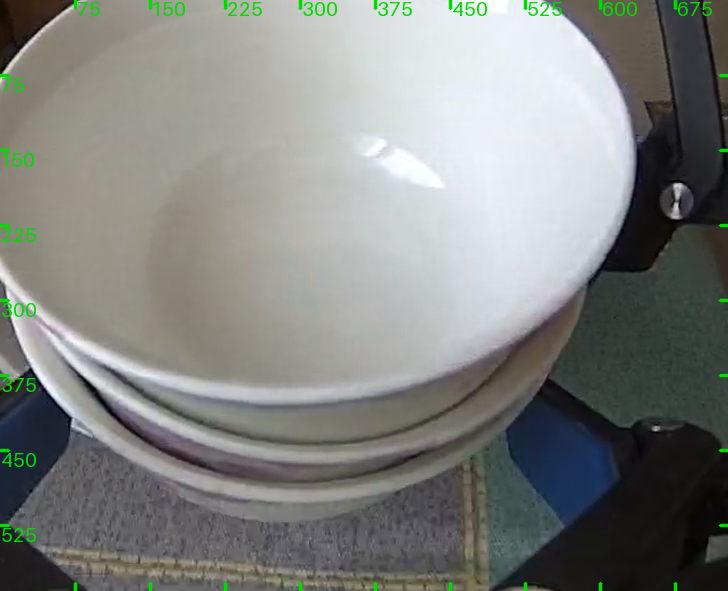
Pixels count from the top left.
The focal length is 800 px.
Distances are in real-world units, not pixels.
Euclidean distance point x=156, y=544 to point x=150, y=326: 127 millimeters
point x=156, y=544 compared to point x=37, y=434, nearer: point x=37, y=434
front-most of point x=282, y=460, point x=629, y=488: point x=629, y=488
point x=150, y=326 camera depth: 134 millimeters
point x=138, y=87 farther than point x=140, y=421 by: 39 millimeters
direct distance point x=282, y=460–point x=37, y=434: 47 millimeters
